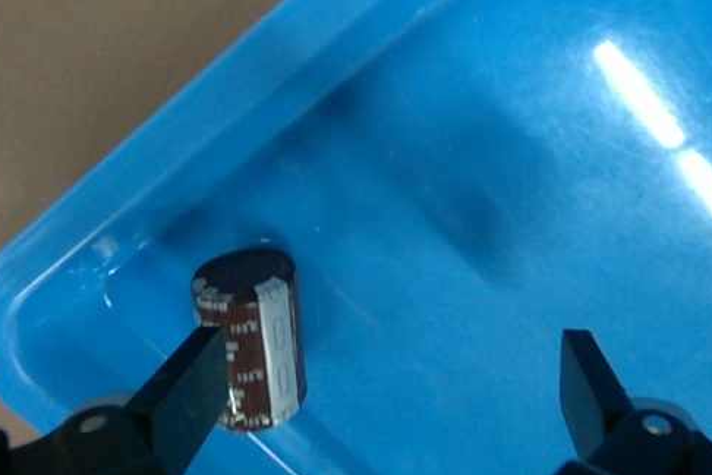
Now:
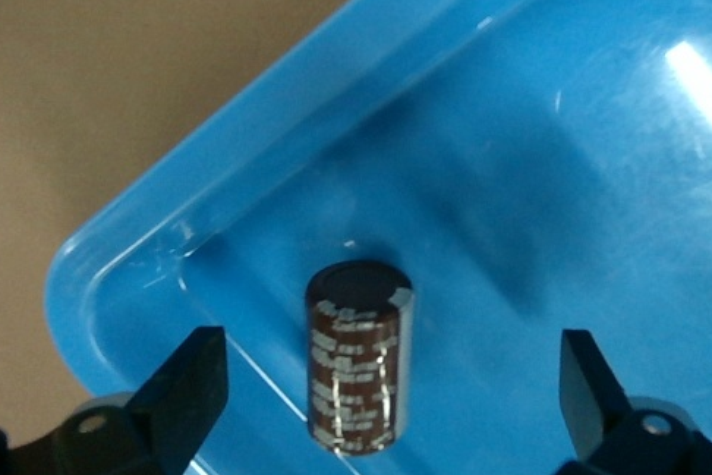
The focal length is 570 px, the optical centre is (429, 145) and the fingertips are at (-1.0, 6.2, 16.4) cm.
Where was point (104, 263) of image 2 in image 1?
[25, 285]
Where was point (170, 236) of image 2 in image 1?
[93, 254]
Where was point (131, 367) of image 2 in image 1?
[56, 385]
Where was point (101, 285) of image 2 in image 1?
[22, 307]
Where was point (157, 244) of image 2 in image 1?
[79, 262]
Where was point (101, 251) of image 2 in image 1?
[21, 274]
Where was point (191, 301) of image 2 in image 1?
[117, 316]
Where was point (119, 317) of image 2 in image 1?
[42, 337]
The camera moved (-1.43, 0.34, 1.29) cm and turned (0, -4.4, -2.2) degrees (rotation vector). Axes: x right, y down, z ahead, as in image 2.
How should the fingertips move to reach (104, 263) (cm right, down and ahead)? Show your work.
In image 1: (25, 285)
Lens distortion: small, but the parallax is too slight for a reliable depth
Depth by eye ≈ 14.6 cm
Right of the camera = (x − centre x) × depth ÷ focal length = (104 − 429) × 14.6 ÷ 570 = -8.3 cm
Down from the camera = (y − centre y) × depth ÷ focal length = (263 − 145) × 14.6 ÷ 570 = 3.0 cm
From the fingertips = (right, down, depth) − fingertips = (-8.3, 3.0, 14.6) − (-1.0, 6.2, 16.4) = (-7.3, -3.2, -1.8) cm
Would closing now pinch that exact spot? no
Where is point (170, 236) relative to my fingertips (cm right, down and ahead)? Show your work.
In image 1: (93, 254)
Lens distortion: small, but the parallax is too slight for a reliable depth
Depth by eye ≈ 15.0 cm
Right of the camera = (x − centre x) × depth ÷ focal length = (170 − 429) × 15.0 ÷ 570 = -6.8 cm
Down from the camera = (y − centre y) × depth ÷ focal length = (236 − 145) × 15.0 ÷ 570 = 2.4 cm
From the fingertips = (right, down, depth) − fingertips = (-6.8, 2.4, 15.0) − (-1.0, 6.2, 16.4) = (-5.8, -3.8, -1.4) cm
Would closing now pinch that exact spot? no
